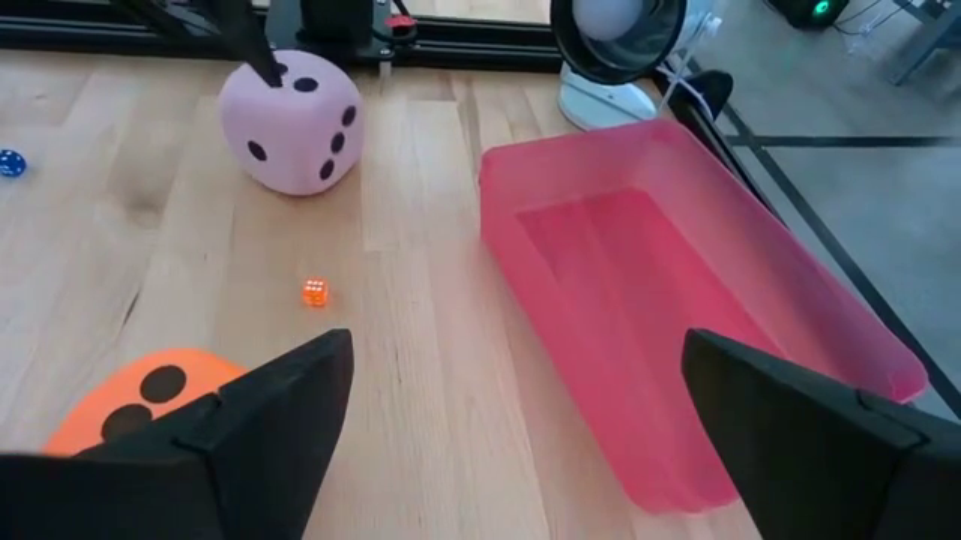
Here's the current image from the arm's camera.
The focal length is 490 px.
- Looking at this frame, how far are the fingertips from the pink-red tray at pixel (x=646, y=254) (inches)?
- 12.3 in
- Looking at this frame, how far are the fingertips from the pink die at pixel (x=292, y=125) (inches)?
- 11.2 in
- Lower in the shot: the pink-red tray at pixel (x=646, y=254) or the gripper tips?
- the gripper tips
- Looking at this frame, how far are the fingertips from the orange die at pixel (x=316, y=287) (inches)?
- 9.5 in
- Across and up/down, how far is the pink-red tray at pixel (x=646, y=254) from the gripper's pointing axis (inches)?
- right 4.9 in / down 2.8 in
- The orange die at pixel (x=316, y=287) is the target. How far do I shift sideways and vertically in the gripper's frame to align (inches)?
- left 4.6 in / down 2.7 in
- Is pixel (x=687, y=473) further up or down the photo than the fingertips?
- down
